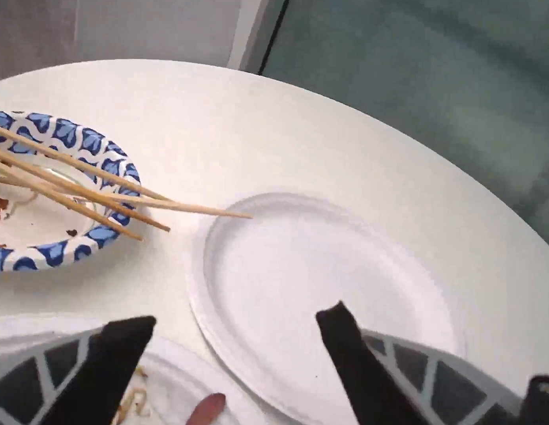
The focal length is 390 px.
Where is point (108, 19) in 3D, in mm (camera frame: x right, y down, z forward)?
(-417, -498, 911)

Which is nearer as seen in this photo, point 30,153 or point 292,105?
point 30,153

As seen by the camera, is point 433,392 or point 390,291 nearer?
point 433,392

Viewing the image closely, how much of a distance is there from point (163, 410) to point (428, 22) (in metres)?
0.923

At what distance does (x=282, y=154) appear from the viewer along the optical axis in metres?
0.512

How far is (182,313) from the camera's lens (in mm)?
274

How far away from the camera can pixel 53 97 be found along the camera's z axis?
1.389 feet

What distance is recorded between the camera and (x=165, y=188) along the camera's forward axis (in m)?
0.374

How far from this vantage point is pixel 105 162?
0.320 metres

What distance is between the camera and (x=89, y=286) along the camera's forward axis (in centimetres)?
25.9

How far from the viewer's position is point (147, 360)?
0.218m

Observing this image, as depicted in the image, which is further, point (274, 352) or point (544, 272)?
point (544, 272)

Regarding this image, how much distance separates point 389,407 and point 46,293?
242mm

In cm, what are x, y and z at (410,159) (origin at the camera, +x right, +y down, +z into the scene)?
(23.2, -9.2, 66.2)

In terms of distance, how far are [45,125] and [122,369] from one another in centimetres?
30.2

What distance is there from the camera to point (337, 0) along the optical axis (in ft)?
3.394

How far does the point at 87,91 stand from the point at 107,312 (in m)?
0.331

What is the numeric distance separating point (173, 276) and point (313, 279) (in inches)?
5.10

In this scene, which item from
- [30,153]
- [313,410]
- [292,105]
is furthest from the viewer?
[292,105]

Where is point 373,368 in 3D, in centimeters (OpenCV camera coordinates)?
(2.4, 3.7, 9.0)

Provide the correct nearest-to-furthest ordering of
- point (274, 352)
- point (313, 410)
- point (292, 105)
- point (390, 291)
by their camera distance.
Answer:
point (313, 410) → point (274, 352) → point (390, 291) → point (292, 105)

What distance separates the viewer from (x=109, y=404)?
87 mm

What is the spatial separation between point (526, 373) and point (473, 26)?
27.10 inches
